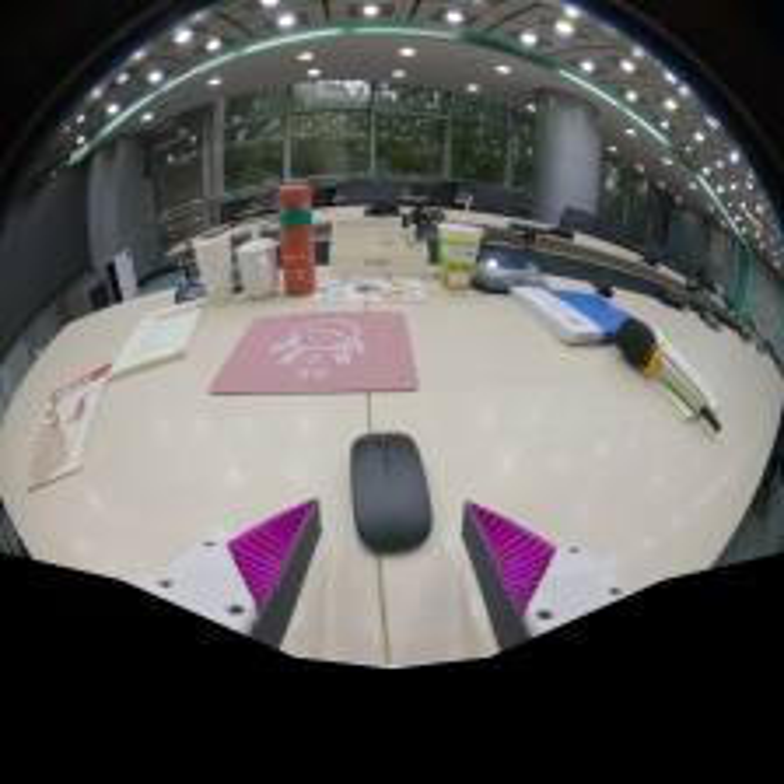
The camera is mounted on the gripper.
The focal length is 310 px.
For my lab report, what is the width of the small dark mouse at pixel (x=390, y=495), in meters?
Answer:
roughly 0.054 meters
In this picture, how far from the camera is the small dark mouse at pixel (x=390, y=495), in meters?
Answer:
Estimated at 0.214 meters.
